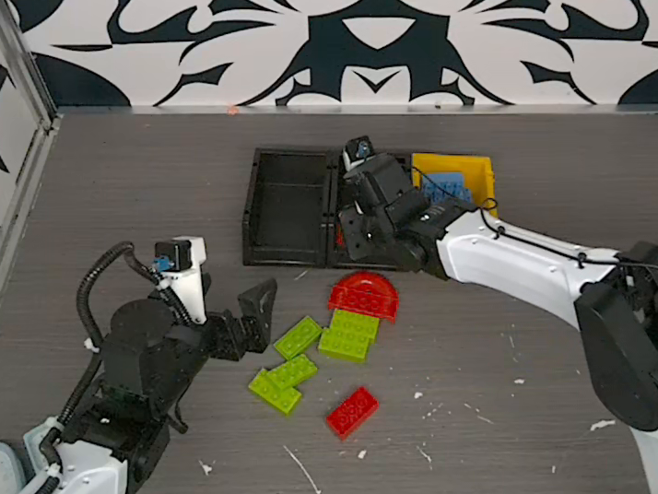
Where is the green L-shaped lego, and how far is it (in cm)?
(280, 385), 89.2 cm
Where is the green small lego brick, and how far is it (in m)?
(301, 335), 0.961 m
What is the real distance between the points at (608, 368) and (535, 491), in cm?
36.1
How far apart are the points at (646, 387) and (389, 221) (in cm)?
31.4
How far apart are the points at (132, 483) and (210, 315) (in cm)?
17.9
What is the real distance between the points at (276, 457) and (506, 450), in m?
0.28
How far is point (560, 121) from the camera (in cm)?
125.9
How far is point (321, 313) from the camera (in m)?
0.99
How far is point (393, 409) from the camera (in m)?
0.90
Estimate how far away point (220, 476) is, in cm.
84.8
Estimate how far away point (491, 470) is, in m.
0.85
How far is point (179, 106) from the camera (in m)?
1.28
